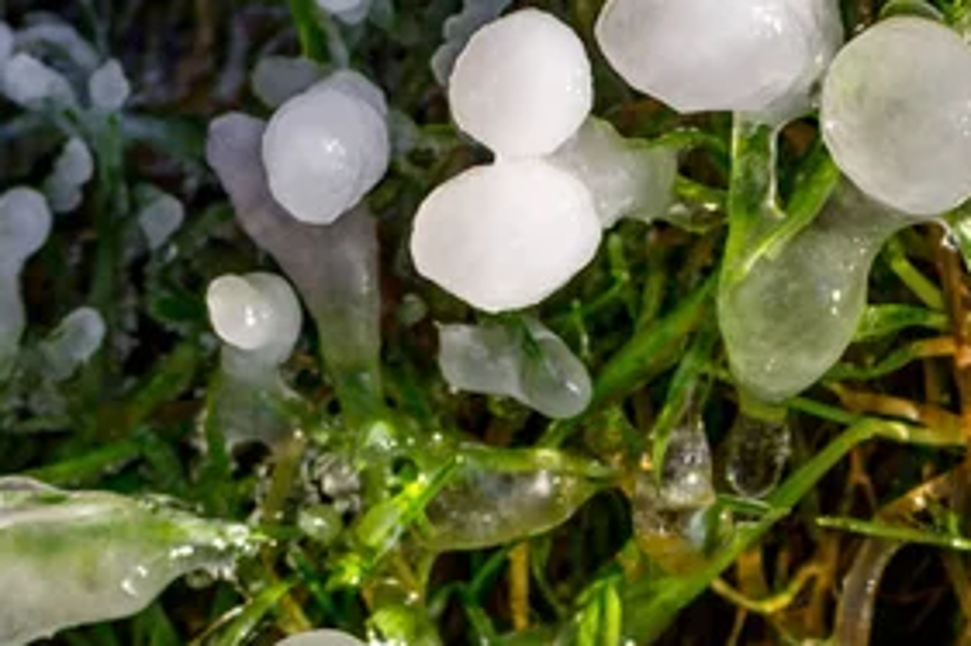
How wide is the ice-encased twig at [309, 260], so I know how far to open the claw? 0.3 in
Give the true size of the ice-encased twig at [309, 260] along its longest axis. 1.1 in
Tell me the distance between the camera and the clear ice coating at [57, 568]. 11.1 in
